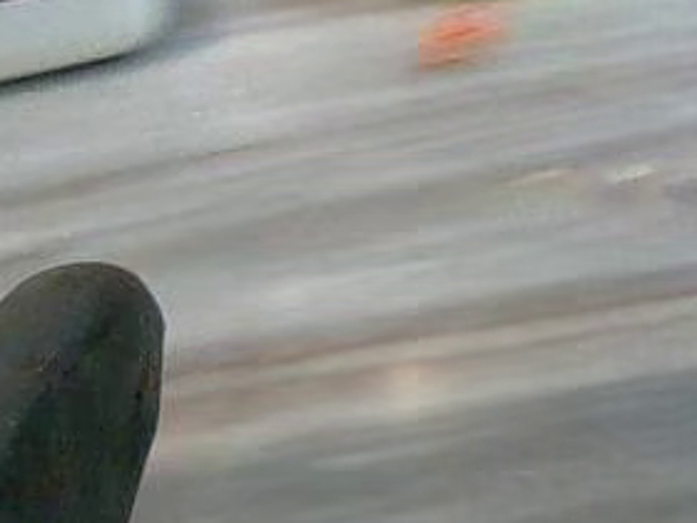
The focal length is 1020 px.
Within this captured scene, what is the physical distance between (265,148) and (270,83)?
34 millimetres

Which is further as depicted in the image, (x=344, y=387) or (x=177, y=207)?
(x=177, y=207)

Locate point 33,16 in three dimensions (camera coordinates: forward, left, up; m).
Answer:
(0.285, 0.086, 0.067)

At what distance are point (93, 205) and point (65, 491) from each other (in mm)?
181

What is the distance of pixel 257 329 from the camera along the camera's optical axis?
0.664 feet

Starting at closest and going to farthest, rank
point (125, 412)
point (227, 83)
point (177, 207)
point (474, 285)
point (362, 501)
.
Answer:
point (125, 412)
point (362, 501)
point (474, 285)
point (177, 207)
point (227, 83)

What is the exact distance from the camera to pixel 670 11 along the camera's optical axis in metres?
0.27

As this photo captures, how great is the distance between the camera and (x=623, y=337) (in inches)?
7.10

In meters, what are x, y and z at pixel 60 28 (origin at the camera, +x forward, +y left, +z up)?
(0.289, 0.079, 0.065)

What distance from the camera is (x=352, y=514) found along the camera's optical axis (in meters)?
0.16

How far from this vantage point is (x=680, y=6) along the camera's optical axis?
0.27 metres

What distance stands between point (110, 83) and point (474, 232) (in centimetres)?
13.9

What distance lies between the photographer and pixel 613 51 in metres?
0.26

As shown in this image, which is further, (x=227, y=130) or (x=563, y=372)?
(x=227, y=130)

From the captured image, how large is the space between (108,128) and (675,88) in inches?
5.91

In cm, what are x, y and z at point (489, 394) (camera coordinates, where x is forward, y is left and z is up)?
(17.7, -2.5, -2.3)

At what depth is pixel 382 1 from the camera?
0.31 meters

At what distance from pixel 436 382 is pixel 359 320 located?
2.4 cm

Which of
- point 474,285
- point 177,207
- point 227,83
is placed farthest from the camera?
point 227,83

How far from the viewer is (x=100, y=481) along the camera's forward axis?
86 mm

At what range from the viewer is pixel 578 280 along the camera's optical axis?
0.19 metres

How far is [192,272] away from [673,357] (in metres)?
0.10

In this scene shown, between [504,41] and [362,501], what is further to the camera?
[504,41]
